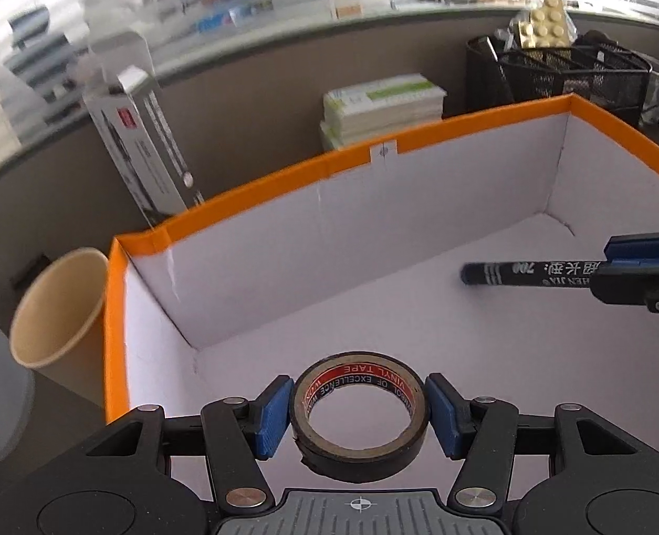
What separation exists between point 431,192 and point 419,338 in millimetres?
86

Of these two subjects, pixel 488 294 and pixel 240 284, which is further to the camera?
pixel 488 294

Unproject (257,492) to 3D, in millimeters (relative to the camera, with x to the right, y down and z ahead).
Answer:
(-14, 40, 61)

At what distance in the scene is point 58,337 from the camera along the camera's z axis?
195 mm

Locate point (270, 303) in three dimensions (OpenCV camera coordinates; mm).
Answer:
(-36, 21, 236)

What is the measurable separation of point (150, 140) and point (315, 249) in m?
0.138

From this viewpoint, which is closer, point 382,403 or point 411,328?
point 382,403

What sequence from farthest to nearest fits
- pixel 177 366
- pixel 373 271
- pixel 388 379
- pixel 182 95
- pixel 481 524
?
pixel 182 95
pixel 373 271
pixel 177 366
pixel 388 379
pixel 481 524

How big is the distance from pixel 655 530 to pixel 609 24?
51.7 centimetres

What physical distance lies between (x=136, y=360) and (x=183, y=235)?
6.3 cm

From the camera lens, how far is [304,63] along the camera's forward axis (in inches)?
11.69

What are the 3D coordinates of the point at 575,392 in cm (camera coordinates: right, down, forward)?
(13.8, 7.0, 18.1)

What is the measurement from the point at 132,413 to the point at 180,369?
0.381ft

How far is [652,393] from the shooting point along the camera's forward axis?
0.165 m

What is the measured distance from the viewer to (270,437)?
0.103 m

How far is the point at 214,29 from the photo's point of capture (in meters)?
0.263

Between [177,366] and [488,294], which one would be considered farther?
[488,294]

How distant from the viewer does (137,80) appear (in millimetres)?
212

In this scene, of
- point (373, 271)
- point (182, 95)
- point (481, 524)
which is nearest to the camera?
point (481, 524)

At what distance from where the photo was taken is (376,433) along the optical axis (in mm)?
192

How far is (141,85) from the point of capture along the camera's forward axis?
21.6 centimetres

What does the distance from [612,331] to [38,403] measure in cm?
42.6

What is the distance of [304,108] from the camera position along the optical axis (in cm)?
32.5
